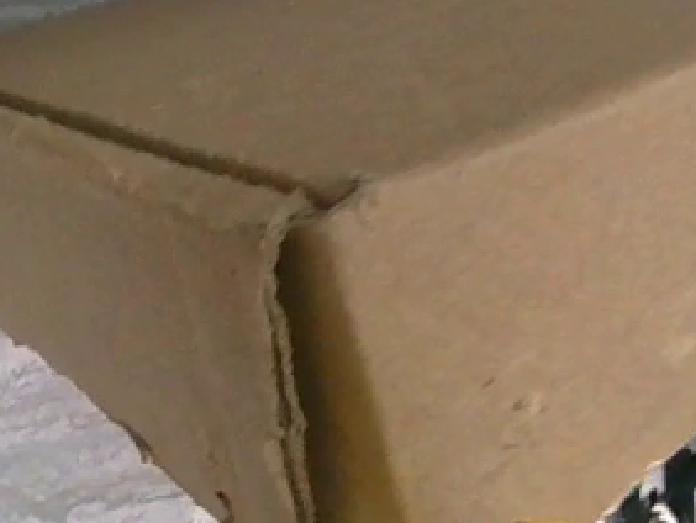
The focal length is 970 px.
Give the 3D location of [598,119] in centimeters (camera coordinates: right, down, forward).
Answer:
(2.6, -1.5, 10.1)

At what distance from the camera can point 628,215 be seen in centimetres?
10.8

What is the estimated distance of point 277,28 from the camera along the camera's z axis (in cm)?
16.4

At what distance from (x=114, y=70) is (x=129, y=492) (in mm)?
158

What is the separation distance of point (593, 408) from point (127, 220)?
0.057 metres

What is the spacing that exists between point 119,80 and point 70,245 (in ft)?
0.105

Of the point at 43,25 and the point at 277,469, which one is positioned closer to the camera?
the point at 277,469

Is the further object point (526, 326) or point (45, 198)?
point (45, 198)

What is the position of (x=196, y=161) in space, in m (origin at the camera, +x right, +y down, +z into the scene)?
(-0.016, -0.011, 0.104)

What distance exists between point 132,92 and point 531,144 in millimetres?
64

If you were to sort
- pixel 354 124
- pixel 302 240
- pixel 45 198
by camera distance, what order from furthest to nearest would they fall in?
pixel 45 198 → pixel 354 124 → pixel 302 240

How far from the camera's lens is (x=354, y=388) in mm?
89

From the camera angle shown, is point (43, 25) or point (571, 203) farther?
point (43, 25)

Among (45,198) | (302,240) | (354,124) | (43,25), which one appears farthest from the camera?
(43,25)

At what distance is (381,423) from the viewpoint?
0.091m

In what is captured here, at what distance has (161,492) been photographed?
0.283 m

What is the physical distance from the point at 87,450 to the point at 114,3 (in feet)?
0.389

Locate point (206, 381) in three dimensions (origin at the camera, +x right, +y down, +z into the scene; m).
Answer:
(-0.015, 0.013, 0.106)

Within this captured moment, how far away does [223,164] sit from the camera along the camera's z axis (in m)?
0.100

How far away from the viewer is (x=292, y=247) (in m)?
0.085

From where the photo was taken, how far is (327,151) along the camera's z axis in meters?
0.097

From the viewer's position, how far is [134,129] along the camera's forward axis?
4.60 inches
